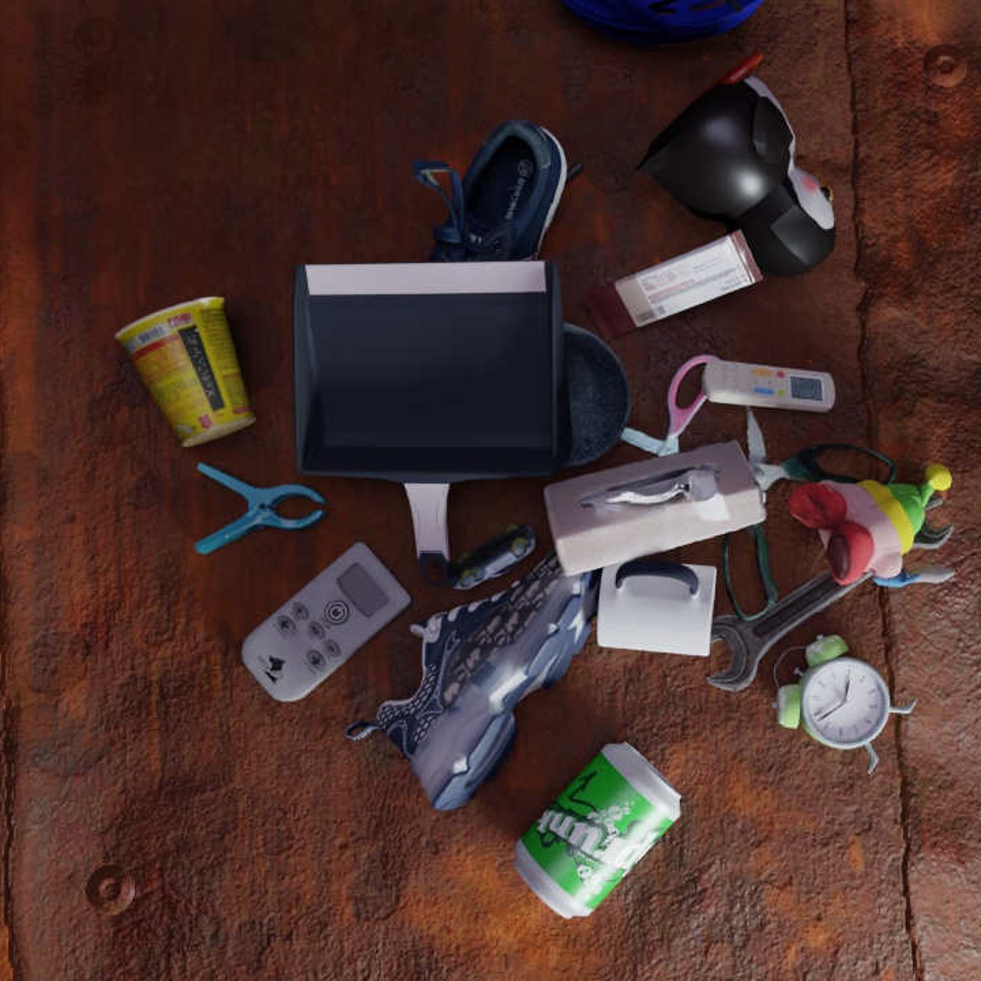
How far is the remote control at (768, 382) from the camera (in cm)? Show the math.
Opposite edges: (702, 379), (836, 395)
Real span parallel to the image plane ≈ 12.4 cm
Span in the image = √((836 - 702)² + (395 - 379)²) = 135 px
Focal length ≈ 1250 px
Depth = focal length × real span / span in the image = 1250 × 12.4 / 135 = 114.8 cm
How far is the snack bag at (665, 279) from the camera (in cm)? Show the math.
Opposite edges: (593, 319), (752, 255)
Real span parallel to the image plane ≈ 15.5 cm
Span in the image = √((752 - 593)² + (319 - 255)²) = 171 px
Depth = focal length × real span / span in the image = 1250 × 15.5 / 171 = 113.3 cm
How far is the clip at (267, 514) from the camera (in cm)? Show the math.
Opposite edges: (195, 549), (325, 500)
Real span parallel to the image plane ≈ 12.6 cm
Span in the image = √((325 - 195)² + (549 - 500)²) = 139 px
Depth = focal length × real span / span in the image = 1250 × 12.6 / 139 = 113.3 cm
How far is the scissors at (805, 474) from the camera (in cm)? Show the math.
Opposite edges: (816, 444), (754, 621)
Real span parallel to the image plane ≈ 17.0 cm
Span in the image = √((816 - 754)² + (621 - 444)²) = 188 px
Depth = focal length × real span / span in the image = 1250 × 17.0 / 188 = 113.0 cm
